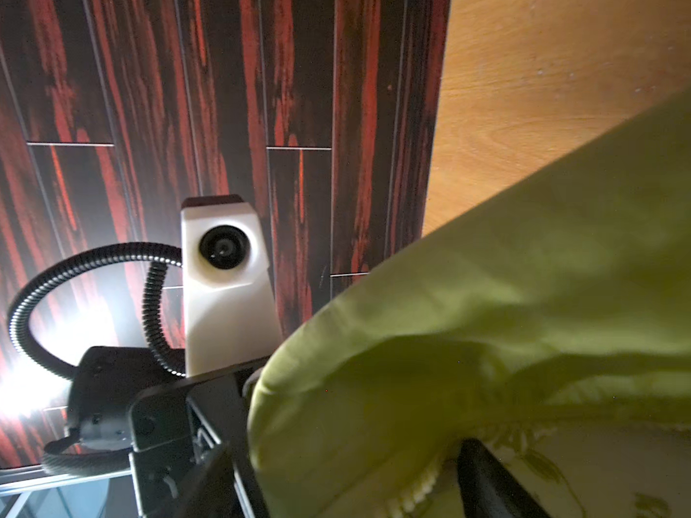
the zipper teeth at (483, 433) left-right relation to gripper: right
